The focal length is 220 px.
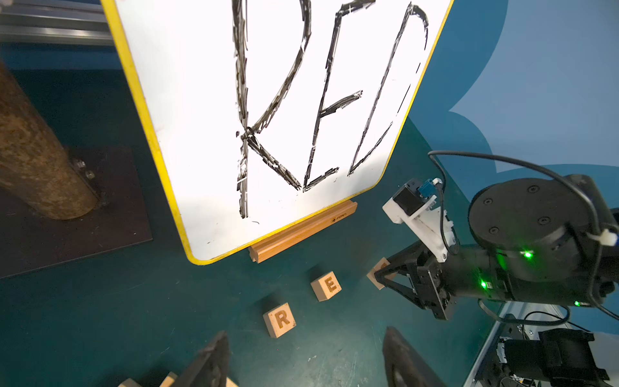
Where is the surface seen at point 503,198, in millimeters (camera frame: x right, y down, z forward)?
(172, -10, 188)

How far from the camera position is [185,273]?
27.9cm

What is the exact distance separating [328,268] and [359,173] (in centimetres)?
15.4

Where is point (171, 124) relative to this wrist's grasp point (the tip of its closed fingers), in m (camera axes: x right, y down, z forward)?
(-0.090, -0.105, 0.051)

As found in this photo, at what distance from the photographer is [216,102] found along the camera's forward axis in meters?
0.156

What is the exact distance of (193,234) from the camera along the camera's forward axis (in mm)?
209

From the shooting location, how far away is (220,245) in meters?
0.240

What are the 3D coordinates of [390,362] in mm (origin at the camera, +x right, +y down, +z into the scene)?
(33, 55, 83)

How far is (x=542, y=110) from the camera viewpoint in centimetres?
50.7

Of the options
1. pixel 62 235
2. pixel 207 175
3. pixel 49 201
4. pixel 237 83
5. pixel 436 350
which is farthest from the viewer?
pixel 436 350

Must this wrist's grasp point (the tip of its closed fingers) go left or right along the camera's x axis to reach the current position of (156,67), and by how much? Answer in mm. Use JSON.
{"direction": "left", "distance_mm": 87}

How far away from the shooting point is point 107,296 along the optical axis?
241mm

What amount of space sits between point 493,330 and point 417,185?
0.431 m

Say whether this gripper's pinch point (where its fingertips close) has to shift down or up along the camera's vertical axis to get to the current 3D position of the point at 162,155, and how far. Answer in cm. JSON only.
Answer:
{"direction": "up", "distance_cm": 8.7}

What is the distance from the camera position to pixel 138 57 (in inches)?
4.69

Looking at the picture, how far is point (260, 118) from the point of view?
185 millimetres

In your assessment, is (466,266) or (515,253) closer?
(515,253)

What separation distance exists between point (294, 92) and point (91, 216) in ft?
0.903

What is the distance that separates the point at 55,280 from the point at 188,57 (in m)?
0.268

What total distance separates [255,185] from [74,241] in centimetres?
21.8

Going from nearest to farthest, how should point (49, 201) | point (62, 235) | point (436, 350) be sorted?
point (49, 201)
point (62, 235)
point (436, 350)

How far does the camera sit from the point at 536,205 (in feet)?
0.558

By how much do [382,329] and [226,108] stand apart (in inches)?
14.65

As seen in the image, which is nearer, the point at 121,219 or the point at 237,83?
the point at 237,83

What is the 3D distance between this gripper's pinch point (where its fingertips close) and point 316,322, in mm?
249

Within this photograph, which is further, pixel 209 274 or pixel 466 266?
pixel 209 274

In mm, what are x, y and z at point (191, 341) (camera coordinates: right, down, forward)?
(-134, 144, 255)
